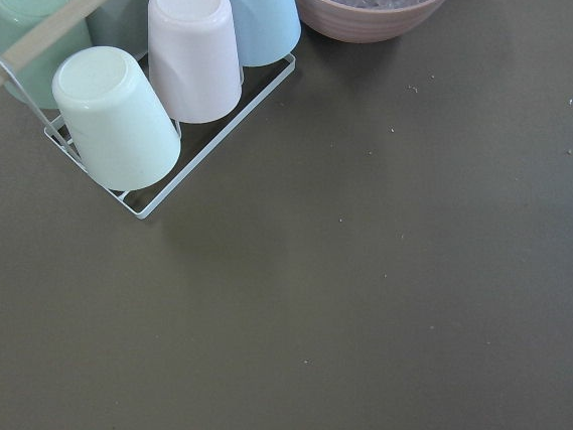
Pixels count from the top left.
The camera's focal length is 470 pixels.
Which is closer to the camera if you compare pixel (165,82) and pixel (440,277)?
pixel (165,82)
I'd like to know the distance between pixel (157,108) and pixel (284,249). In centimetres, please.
17.6 centimeters
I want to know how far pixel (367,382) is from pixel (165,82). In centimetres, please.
29.5 centimeters
